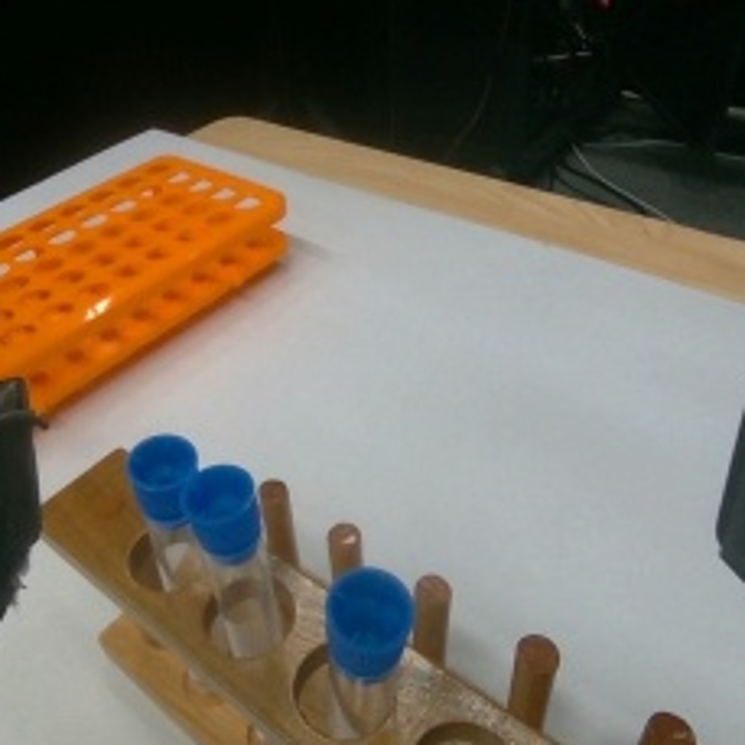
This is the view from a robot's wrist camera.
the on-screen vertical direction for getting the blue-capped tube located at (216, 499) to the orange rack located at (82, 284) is up
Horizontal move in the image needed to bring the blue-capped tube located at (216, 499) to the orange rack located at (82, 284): left.
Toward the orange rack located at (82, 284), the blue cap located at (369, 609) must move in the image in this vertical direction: up.
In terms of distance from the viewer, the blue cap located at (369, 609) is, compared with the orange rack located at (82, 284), closer.
